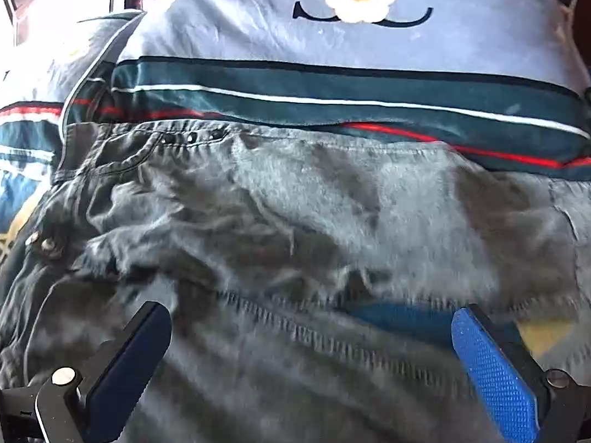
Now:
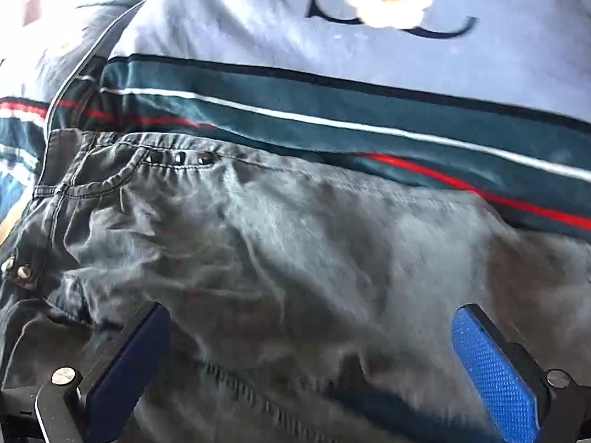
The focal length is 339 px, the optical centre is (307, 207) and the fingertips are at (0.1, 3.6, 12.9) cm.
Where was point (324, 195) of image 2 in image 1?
[318, 152]
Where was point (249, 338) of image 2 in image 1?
[265, 265]
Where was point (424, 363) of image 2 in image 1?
[416, 269]
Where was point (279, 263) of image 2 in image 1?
[284, 212]
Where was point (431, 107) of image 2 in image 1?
[400, 81]
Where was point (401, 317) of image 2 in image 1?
[391, 232]
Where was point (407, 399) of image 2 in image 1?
[406, 298]
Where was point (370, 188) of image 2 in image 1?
[356, 145]
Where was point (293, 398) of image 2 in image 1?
[307, 314]
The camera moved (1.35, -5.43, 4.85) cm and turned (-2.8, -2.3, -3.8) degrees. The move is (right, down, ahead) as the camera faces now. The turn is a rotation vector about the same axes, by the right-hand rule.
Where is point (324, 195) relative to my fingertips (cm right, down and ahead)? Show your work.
Match in image 1: (318, 152)
Lens distortion: small
With the camera's turn undone = (318, 152) rotated by (2.8, 2.3, 3.8) degrees = (336, 136)
Shift in y = 136 - 195 = -59 px
Pixels from centre = 136 - 207 = -71 px
Depth = (focal length * move down - pixels from centre * move ahead) / shift = (339 * (-5.43) - (-71) * 4.85) / (-59) = (-1840.77 - (-344.35)) / (-59) = -1496.42 / (-59) = 25.4 cm
Right of the camera = (x - centre x) * depth / focal length = (324 - 307) * 25.4 / 339 = 1.3 cm
Down from the camera = (y - centre y) * depth / focal length = (195 - 207) * 25.4 / 339 = -0.9 cm
From the fingertips = (right, down, depth) - fingertips = (1.3, -0.9, 25.4) - (0.1, 3.6, 12.9) = (1.2, -4.5, 12.5) cm
Is that point where the fingertips would close? no
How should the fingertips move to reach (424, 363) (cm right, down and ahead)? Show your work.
Match in image 1: (416, 269)
Lens distortion: too large to triangulate
Depth by eye ~ 16.8 cm
Right of the camera ~ 6.5 cm
Down from the camera ~ 8.7 cm
From the fingertips = (right, down, depth) - fingertips = (6.5, 8.7, 16.8) - (0.1, 3.6, 12.9) = (6.4, 5.1, 3.9) cm
Is that point where the fingertips would close? no
